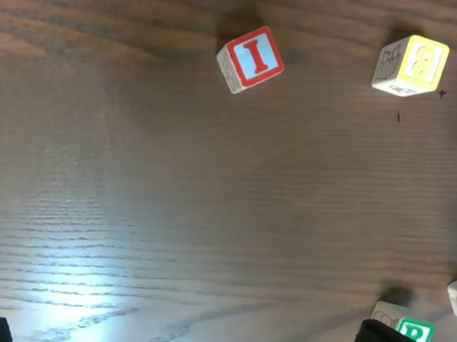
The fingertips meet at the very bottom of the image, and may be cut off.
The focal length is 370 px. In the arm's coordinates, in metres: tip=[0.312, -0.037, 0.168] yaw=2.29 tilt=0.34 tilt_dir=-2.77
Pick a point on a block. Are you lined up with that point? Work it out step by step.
Block: at (411, 62)
Spot straight below the gripper: (148, 219)
Gap right in the picture ≈ 0.172 m
Gap up in the picture ≈ 0.108 m
Picture right, in the arm's axes = (cos(yaw), sin(yaw)) = (cos(2.29), sin(2.29)) = (-0.659, 0.752)
Picture up, in the arm's axes = (-sin(yaw), cos(yaw)) = (-0.752, -0.659)
Move = gap right × picture right + gap up × picture up = 0.172 × (-0.659, 0.752) + 0.108 × (-0.752, -0.659) = (-0.195, 0.058) m
Target = tip + move = (0.312, -0.037) + (-0.195, 0.058) = (0.117, 0.021) m
Distance to move = √((-0.195)² + 0.058²) = 0.203 m
Lined up (within 0.02 m)? 0.203 ≥ 0.02, so no
